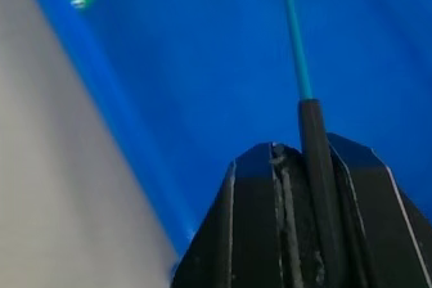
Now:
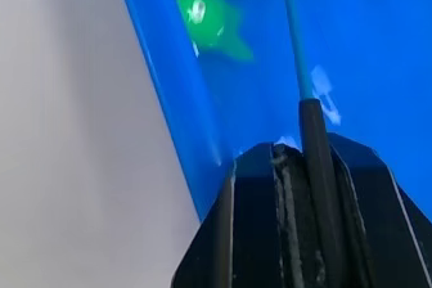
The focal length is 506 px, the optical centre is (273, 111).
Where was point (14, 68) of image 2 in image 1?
out of view
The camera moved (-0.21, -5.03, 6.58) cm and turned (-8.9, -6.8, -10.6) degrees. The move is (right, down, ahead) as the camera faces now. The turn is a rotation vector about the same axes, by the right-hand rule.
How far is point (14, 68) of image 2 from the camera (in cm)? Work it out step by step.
In image 1: out of view, so can't triangulate
Depth by eye: about 17.5 cm
